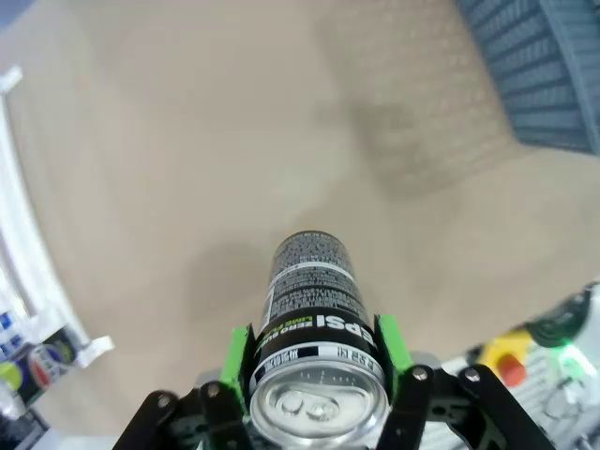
Q: Is the point at (119, 127) nearer the camera than the point at (52, 406), or is it the reverse?
A) the point at (52, 406)
B) the point at (119, 127)
A: B
Q: Which is farther away in this picture, the red button seen at (512, 372) or the point at (437, 133)?
A) the red button seen at (512, 372)
B) the point at (437, 133)
A: A
Q: Who is nearer to the camera, the point at (421, 376) or the point at (552, 140)?
A) the point at (552, 140)
B) the point at (421, 376)
A: B
Q: Let me know the depth of the point at (557, 172).
A) 14.9 cm
B) 8.0 cm
C) 4.3 cm
D) 27.7 cm
A: D
Q: Let me know the depth of the point at (229, 163).
A) 6.5 cm
B) 29.3 cm
C) 3.1 cm
D) 13.8 cm
A: B
